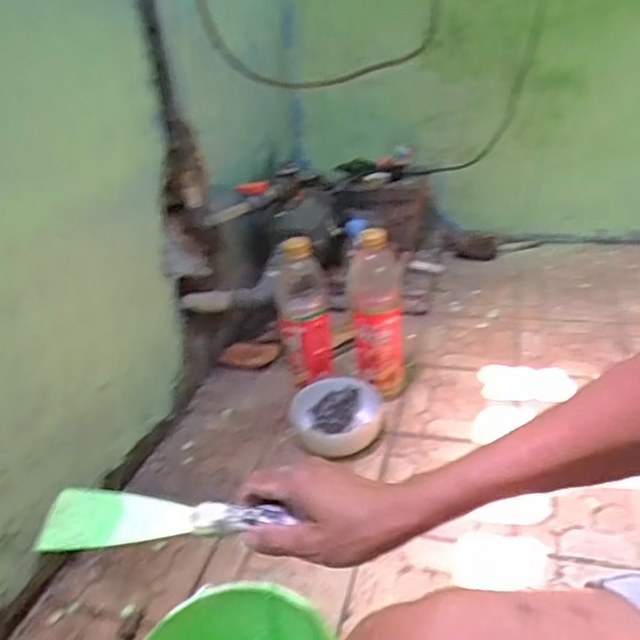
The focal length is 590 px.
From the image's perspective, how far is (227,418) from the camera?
1.082m

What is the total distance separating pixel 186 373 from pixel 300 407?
0.242m

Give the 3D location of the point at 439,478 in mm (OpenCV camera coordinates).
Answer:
(78, 103, 385)

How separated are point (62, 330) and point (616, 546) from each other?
2.599 ft

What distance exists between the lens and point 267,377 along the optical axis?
1178mm

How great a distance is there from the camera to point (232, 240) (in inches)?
48.80

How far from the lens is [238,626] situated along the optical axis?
0.586m

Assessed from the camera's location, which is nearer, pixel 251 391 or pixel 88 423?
pixel 88 423

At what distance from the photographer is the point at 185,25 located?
1092 mm

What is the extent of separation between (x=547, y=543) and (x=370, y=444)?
0.988ft

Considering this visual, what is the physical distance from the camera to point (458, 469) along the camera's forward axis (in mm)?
386

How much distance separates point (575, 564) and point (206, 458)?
0.580 m

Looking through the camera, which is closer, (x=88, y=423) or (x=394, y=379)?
(x=88, y=423)

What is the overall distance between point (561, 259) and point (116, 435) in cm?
113.3

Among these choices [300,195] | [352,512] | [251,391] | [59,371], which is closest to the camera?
[352,512]

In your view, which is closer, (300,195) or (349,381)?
(349,381)

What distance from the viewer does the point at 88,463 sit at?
87.9cm

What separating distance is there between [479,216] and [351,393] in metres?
0.733

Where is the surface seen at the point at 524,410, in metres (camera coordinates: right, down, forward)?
(0.354, 0.156, 1.016)

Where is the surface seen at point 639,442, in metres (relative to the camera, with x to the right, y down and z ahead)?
(0.194, 0.075, 0.357)

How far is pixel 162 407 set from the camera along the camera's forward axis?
107.1 centimetres

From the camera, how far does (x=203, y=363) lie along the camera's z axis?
46.14 inches

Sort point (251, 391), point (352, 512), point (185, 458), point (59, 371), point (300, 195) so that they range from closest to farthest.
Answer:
point (352, 512) < point (59, 371) < point (185, 458) < point (251, 391) < point (300, 195)
